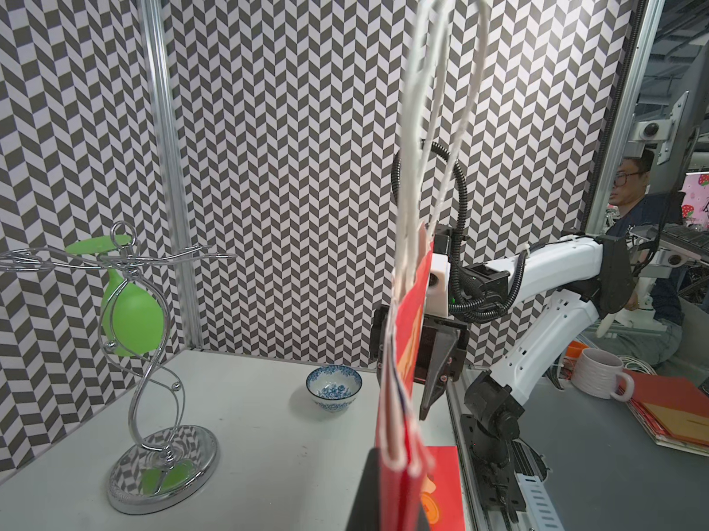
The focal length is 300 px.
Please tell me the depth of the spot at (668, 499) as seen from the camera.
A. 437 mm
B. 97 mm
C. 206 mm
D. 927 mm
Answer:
A
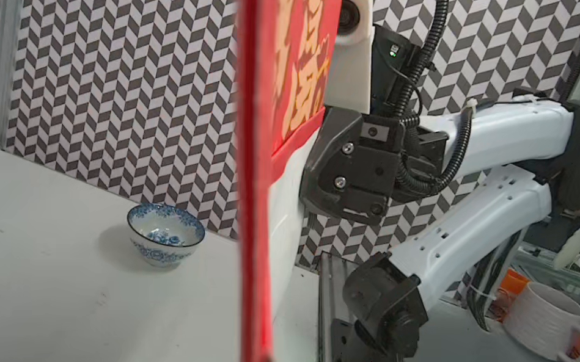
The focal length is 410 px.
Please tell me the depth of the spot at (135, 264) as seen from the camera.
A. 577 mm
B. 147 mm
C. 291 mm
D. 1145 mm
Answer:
A
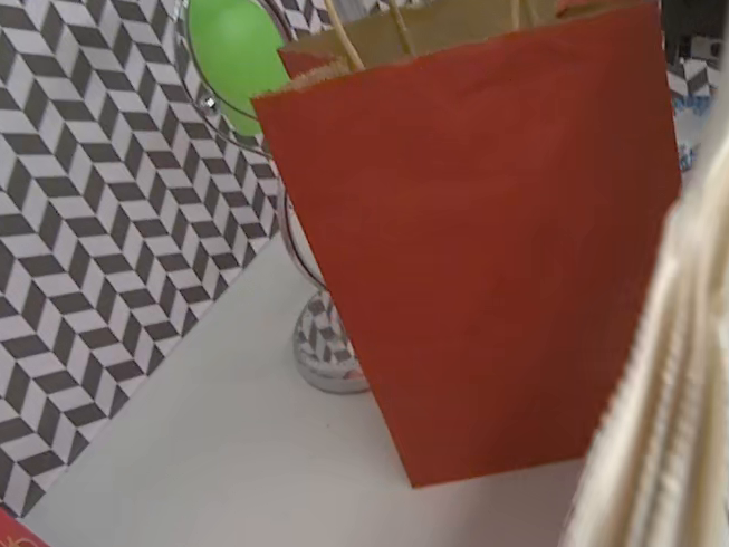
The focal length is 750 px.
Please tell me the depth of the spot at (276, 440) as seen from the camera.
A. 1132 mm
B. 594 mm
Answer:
B
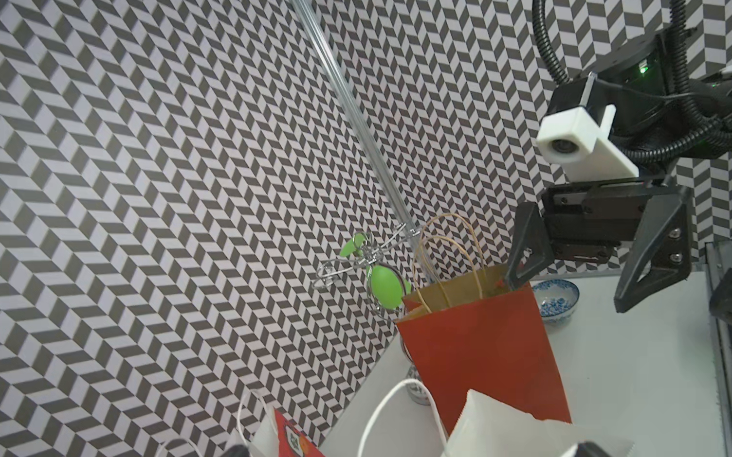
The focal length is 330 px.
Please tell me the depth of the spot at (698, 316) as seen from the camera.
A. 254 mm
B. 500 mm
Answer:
B
